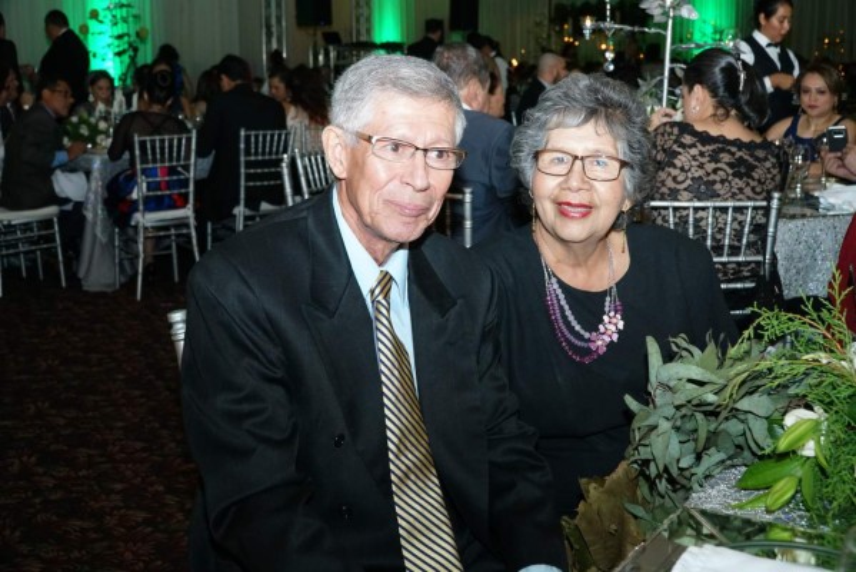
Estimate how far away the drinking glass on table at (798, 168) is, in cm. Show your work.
Edges: (800, 144), (794, 198)
Actual span ≈ 21.9 cm
Apparent span = √((800 − 794)² + (198 − 144)²) = 54 px
Focal length ≈ 1070 px
Depth = focal length × actual span / apparent span = 1070 × 21.9 / 54 = 433.9 cm
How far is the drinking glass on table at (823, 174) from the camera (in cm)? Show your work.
Edges: (823, 132), (823, 187)
Actual span ≈ 23.6 cm
Apparent span = 187 − 132 = 55 px
Depth = focal length × actual span / apparent span = 1070 × 23.6 / 55 = 459.1 cm
